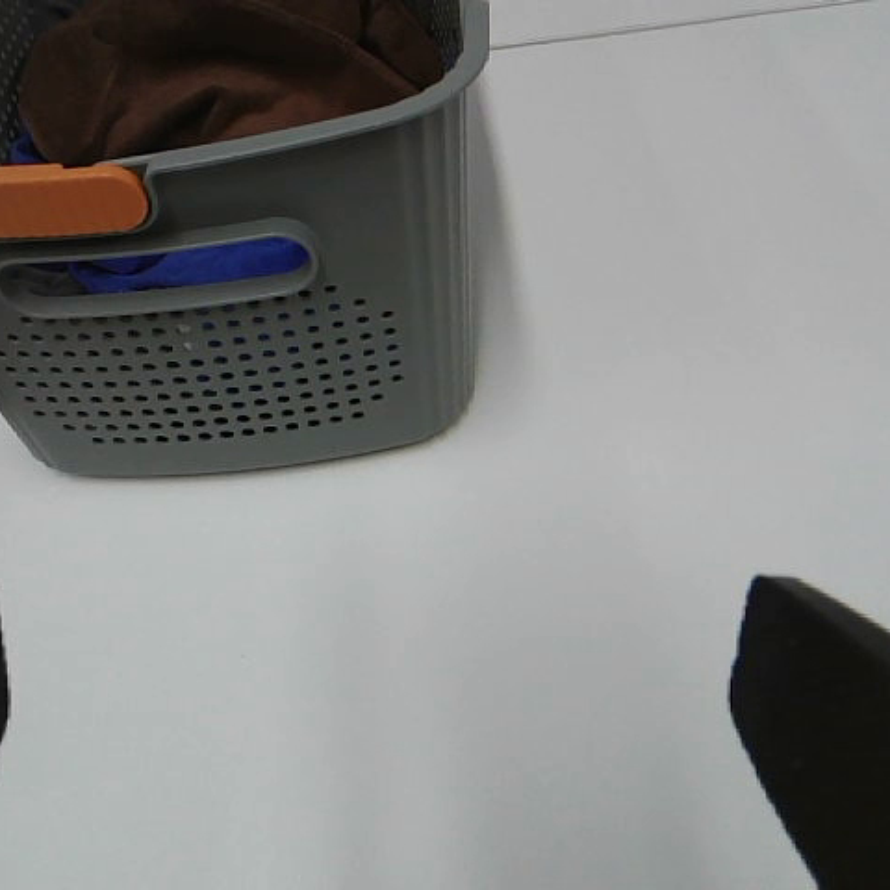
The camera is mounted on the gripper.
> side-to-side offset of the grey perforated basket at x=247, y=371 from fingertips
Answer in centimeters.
Left: 5.0 cm.
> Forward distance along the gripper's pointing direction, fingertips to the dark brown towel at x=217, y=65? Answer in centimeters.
41.9 cm.
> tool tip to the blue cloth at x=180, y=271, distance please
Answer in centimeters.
25.8 cm.
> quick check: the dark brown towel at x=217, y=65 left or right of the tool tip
Left.
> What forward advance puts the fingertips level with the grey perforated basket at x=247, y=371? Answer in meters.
0.274 m.
